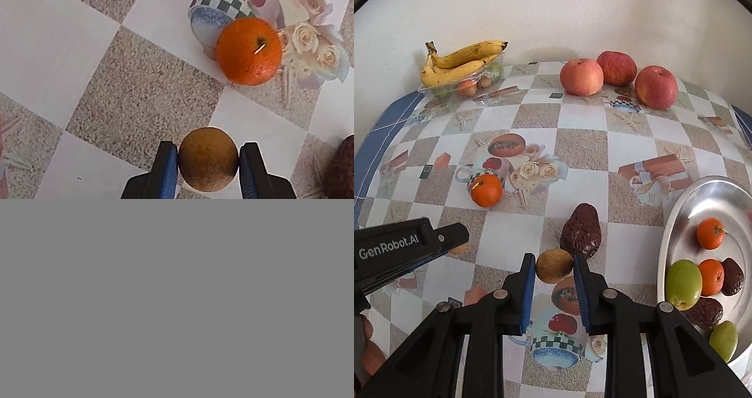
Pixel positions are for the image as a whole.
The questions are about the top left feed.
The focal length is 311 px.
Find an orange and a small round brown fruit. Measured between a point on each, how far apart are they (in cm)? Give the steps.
Orange: at (249, 50), depth ≈ 15.2 cm
Small round brown fruit: at (207, 159), depth ≈ 11.4 cm
Gap in the image plane ≈ 4.8 cm
Depth gap = 15.2 − 11.4 = 3.8 cm
Straight-line distance = √(gap in the image plane² + depth gap²) = √(4.8² + 3.8²) = 6.1 cm
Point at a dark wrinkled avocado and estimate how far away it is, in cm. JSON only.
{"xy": [351, 181], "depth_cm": 16.7}
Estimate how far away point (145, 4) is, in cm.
16.3
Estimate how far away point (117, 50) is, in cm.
15.4
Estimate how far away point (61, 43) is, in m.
0.14
